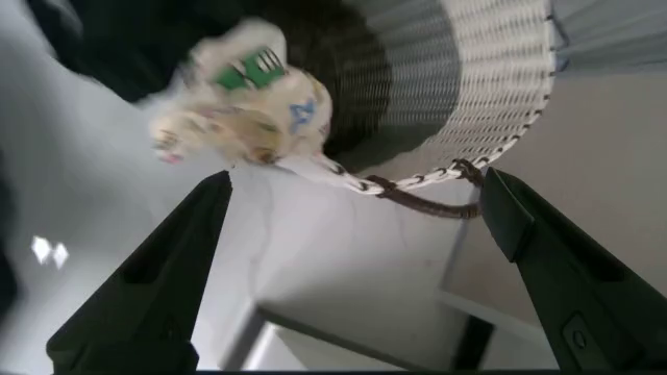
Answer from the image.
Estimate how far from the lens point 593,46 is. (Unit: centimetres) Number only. 122
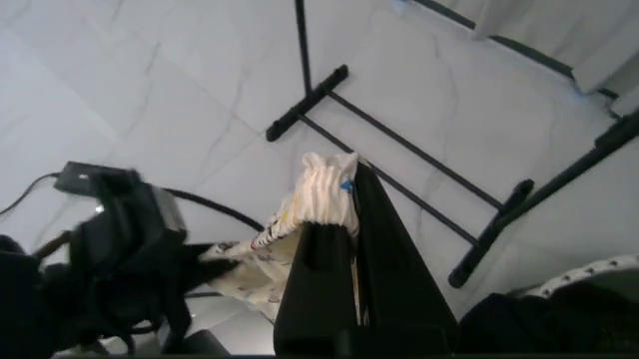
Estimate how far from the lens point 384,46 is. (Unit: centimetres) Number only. 127
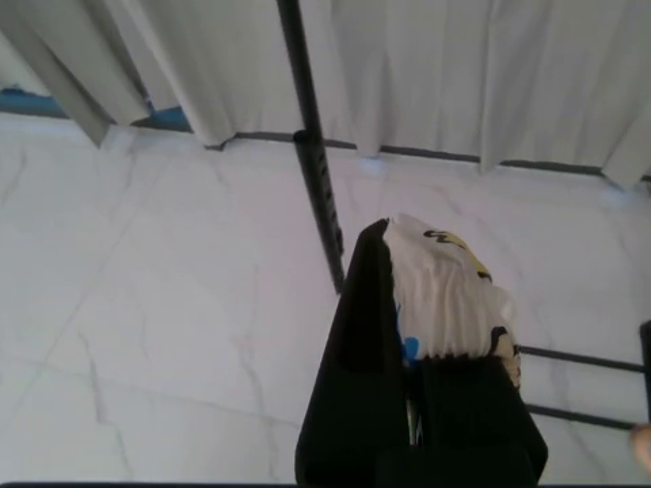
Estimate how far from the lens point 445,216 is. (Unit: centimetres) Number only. 135
